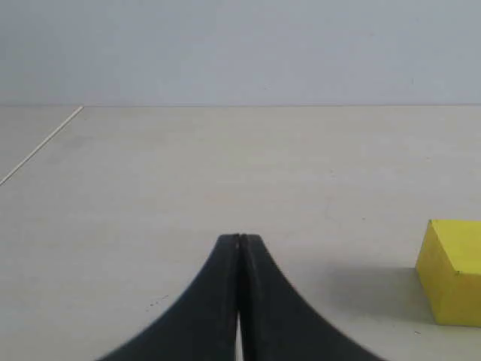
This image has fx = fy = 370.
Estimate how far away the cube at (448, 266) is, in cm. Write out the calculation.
Actual size ≈ 8.2 cm
Edge pixels: (448, 219), (448, 324)
Size in the image = 324 − 219 = 105 px
Distance = focal length × actual size ÷ size in the image = 370 × 8.2 ÷ 105 = 28.9 cm
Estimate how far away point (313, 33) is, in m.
0.599
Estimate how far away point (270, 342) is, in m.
0.063
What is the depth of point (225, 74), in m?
0.650
